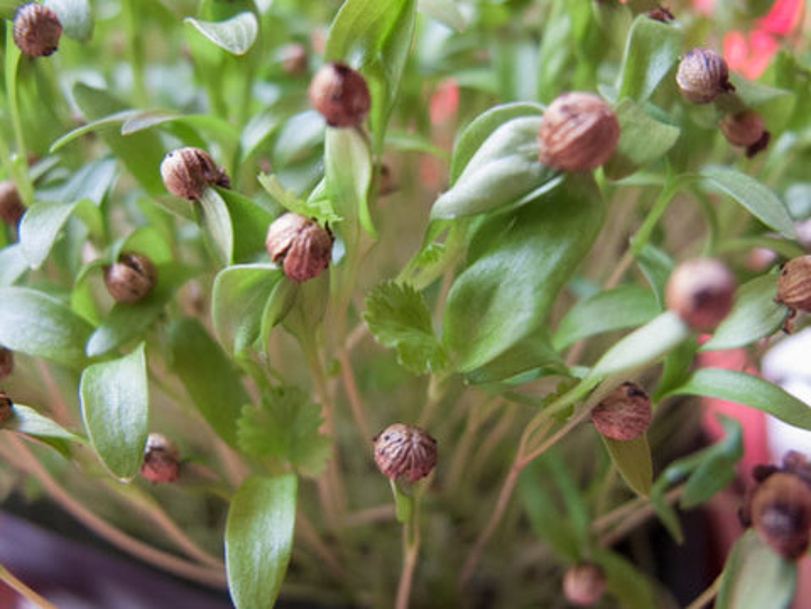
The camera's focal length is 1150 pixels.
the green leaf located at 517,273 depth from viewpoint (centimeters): 6
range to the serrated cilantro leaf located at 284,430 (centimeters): 7
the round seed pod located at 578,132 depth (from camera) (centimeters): 6
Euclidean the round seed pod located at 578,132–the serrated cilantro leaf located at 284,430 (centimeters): 3
